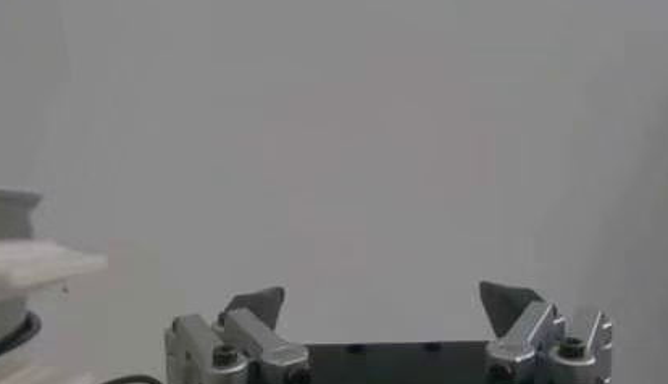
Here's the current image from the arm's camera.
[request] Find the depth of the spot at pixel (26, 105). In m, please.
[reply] 0.597 m
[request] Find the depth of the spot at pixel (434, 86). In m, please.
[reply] 0.617 m
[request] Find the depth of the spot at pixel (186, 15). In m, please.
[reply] 0.600 m
